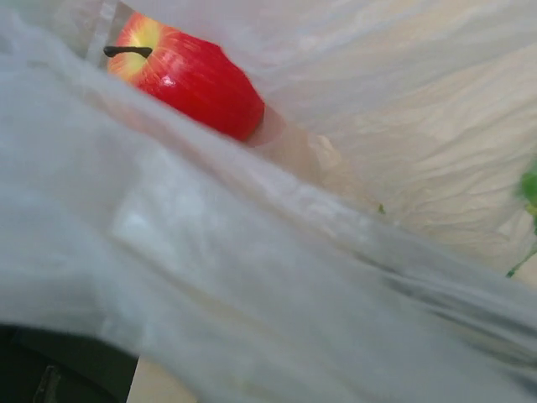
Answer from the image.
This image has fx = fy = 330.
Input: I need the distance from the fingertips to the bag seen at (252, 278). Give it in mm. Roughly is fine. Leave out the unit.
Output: 27
